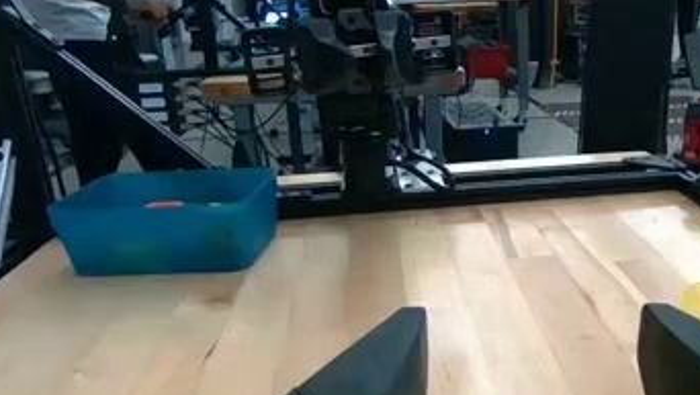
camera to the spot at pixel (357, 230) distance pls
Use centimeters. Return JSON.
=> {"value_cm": 69.8}
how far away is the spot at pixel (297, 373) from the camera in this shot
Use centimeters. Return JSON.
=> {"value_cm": 44.5}
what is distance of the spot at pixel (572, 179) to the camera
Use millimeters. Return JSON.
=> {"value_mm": 778}
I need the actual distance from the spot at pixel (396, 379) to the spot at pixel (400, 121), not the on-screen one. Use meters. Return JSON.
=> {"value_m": 0.703}
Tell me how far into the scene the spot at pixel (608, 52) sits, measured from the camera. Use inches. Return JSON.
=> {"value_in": 117.3}
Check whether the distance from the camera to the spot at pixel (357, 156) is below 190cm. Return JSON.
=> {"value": true}
